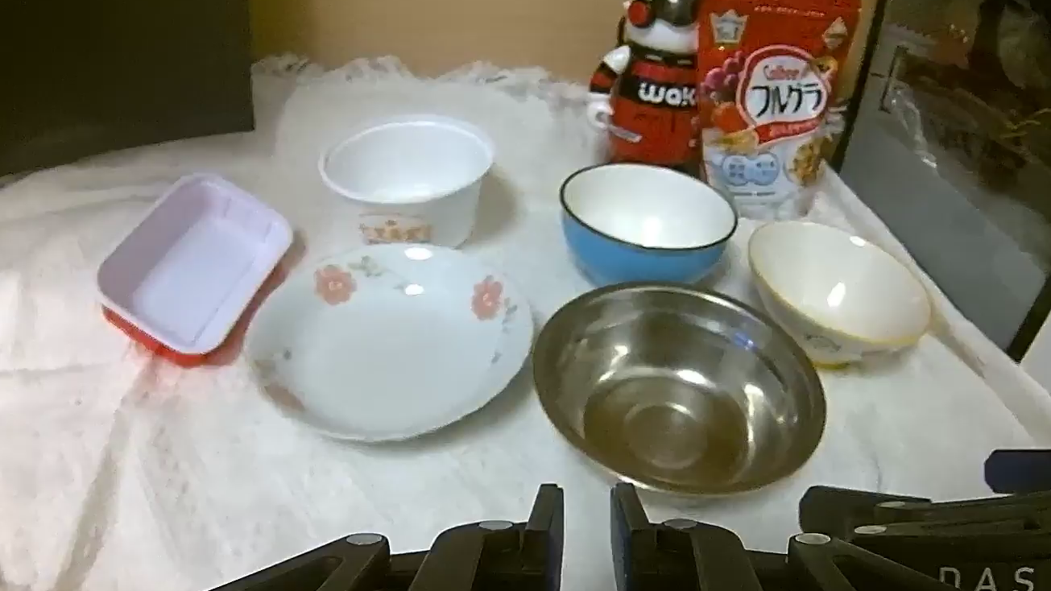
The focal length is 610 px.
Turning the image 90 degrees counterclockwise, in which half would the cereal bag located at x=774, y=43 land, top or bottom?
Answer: Top
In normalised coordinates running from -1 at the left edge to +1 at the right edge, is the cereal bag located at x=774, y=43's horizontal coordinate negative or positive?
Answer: Positive
